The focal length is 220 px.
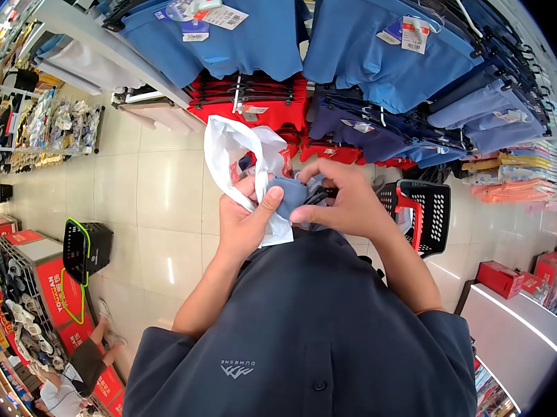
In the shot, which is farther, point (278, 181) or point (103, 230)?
point (103, 230)

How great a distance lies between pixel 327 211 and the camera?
0.253 meters

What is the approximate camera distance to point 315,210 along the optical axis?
10.01 inches

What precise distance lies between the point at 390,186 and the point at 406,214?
274 mm

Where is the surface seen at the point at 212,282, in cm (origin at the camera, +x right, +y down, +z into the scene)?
(-9.7, 11.0, 29.4)

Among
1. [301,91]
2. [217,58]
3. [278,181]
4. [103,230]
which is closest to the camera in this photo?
[278,181]

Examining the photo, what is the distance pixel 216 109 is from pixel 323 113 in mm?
328

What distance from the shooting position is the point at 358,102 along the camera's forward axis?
0.534 metres

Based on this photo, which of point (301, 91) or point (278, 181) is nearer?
point (278, 181)

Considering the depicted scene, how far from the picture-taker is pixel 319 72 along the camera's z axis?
1.384 feet

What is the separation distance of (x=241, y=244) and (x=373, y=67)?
439mm

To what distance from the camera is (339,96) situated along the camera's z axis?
0.519 meters

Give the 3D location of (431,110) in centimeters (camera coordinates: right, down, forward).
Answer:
(43.7, -27.0, 43.9)

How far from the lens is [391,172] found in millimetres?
1343

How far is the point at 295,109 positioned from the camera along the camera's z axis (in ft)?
1.828

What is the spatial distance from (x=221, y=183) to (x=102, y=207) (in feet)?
6.176

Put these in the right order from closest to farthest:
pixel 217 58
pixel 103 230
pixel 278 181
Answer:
pixel 278 181, pixel 217 58, pixel 103 230

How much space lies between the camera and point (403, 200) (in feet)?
2.388

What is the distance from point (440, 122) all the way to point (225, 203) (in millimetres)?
609

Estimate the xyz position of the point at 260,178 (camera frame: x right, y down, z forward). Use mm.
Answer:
(-23, -38, 272)

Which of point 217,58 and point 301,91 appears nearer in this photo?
point 217,58

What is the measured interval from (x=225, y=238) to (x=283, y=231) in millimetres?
101

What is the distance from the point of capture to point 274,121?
69.6 centimetres
